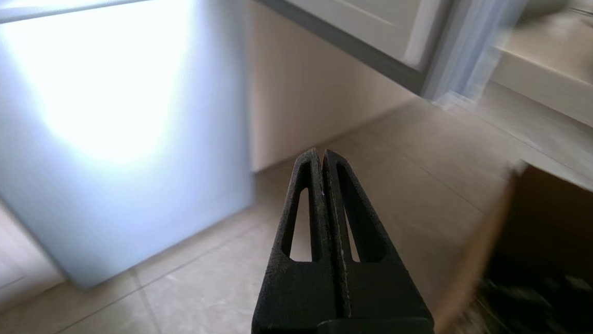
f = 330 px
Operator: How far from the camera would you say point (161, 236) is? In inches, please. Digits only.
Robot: 40.8
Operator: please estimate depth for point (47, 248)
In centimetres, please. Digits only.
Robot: 82.0
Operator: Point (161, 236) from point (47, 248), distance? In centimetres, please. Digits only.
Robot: 29.6
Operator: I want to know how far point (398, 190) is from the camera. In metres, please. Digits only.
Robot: 1.407
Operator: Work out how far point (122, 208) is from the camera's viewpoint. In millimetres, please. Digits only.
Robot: 880
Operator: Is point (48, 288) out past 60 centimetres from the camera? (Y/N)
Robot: Y
